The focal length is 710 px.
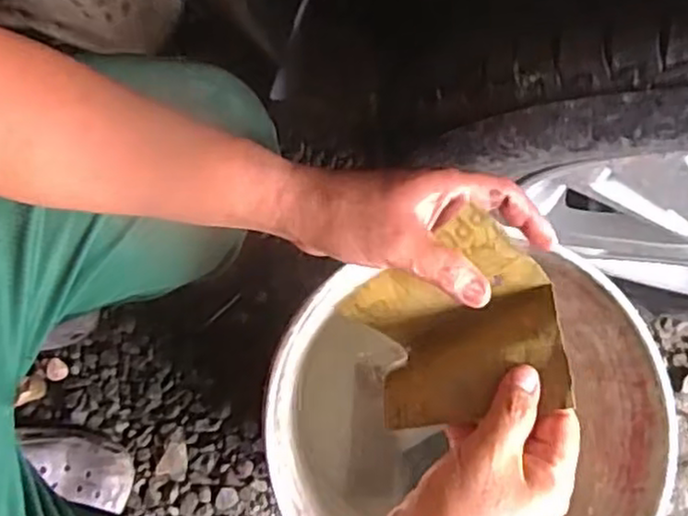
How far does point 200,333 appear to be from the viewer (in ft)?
2.65

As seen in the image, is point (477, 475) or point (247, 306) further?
point (247, 306)

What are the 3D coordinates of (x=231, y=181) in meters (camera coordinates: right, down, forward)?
(-0.064, -0.044, 0.404)

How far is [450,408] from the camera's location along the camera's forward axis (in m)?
0.42

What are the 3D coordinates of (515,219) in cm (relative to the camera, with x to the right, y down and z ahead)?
(10.0, -2.2, 41.6)

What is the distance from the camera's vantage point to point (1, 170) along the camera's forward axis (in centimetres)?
39.9

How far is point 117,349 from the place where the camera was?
80.7 centimetres

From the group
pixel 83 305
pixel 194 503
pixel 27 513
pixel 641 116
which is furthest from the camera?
pixel 194 503

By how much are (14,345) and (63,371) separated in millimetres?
364

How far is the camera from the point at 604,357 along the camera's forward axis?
576 millimetres

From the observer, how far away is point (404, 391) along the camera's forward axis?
442 mm

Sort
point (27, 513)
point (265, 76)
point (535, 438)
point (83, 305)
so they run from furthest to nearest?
1. point (265, 76)
2. point (83, 305)
3. point (27, 513)
4. point (535, 438)

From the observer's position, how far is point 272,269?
0.80 metres

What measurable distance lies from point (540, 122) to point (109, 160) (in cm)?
24.0

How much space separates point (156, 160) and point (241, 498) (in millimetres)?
503

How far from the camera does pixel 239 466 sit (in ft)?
2.58

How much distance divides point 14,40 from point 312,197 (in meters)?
0.20

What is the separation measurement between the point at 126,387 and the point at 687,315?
24.89 inches

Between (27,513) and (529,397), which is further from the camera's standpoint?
(27,513)

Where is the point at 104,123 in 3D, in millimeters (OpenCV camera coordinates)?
(-137, -77, 401)

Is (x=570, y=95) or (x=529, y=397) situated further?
(x=529, y=397)

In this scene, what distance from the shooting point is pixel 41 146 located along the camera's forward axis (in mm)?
395

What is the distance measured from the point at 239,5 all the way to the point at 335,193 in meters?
0.32
